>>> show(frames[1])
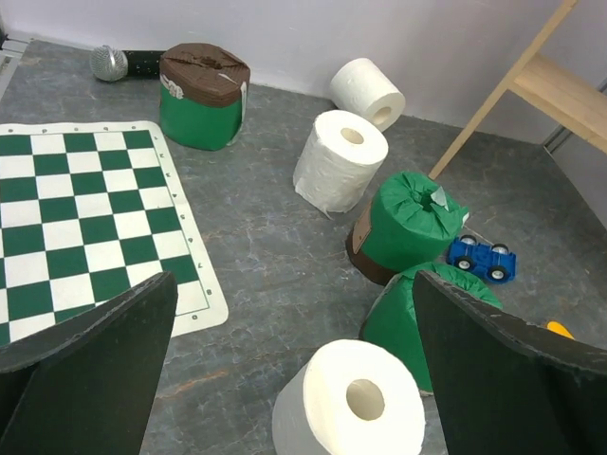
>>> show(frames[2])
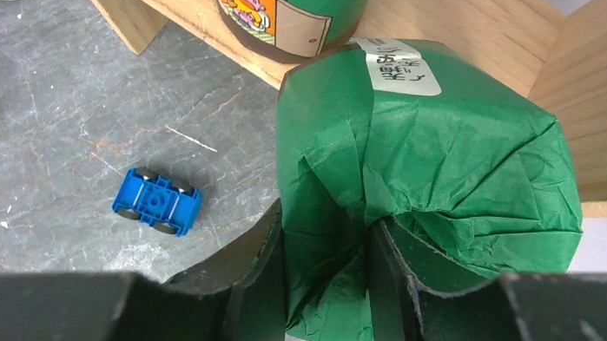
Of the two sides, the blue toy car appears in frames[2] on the left.
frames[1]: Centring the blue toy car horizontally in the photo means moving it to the left.
